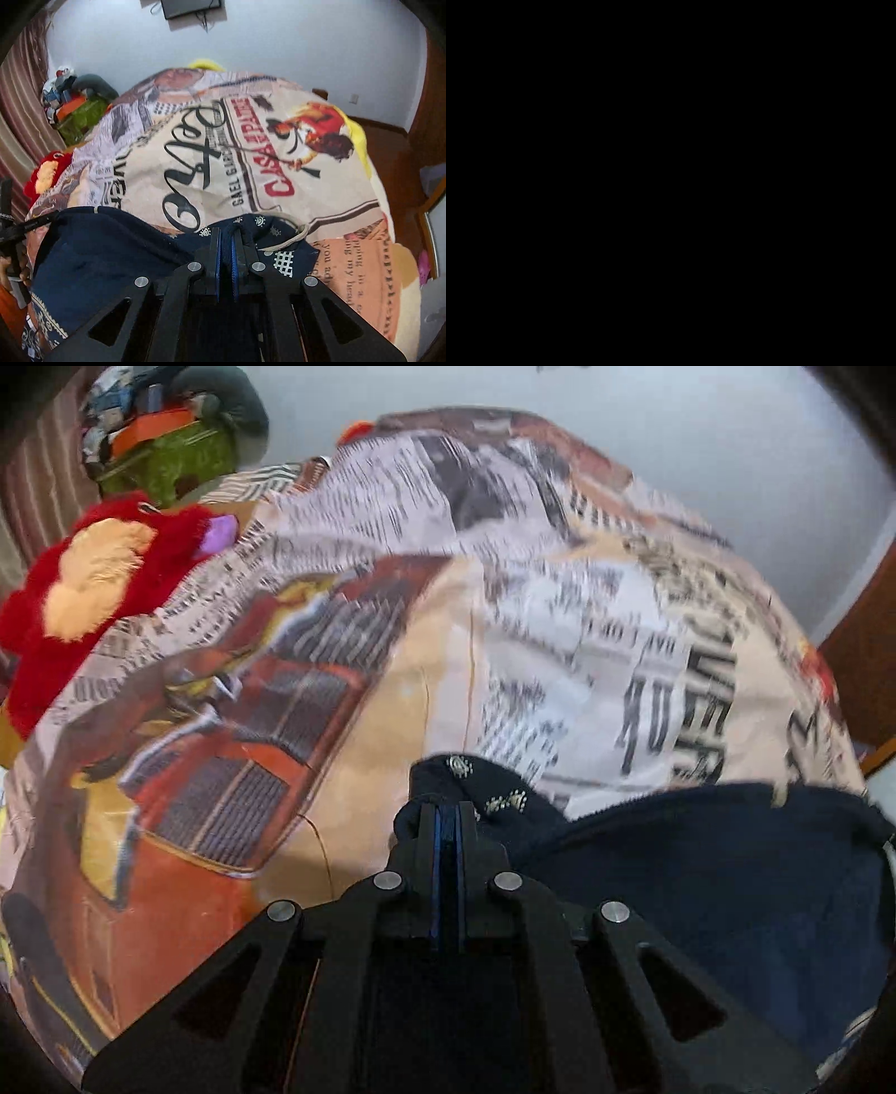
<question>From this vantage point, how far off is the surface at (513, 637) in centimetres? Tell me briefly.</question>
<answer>The surface at (513, 637) sits 18.7 centimetres from the camera.</answer>
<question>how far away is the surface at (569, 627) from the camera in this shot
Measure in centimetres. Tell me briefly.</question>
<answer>The depth of the surface at (569, 627) is 18.0 centimetres.</answer>
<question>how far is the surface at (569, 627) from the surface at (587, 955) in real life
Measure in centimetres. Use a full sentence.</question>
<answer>The surface at (587, 955) and the surface at (569, 627) are 16.4 centimetres apart.</answer>
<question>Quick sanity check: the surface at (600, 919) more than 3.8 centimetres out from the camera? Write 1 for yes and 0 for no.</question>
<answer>1</answer>
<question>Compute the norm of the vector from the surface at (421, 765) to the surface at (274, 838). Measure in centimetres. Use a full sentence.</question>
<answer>The straight-line distance between the surface at (421, 765) and the surface at (274, 838) is 7.4 centimetres.</answer>
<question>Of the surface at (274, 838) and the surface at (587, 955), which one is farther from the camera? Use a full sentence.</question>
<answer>Out of the surface at (587, 955) and the surface at (274, 838), the one further from the camera is the surface at (274, 838).</answer>
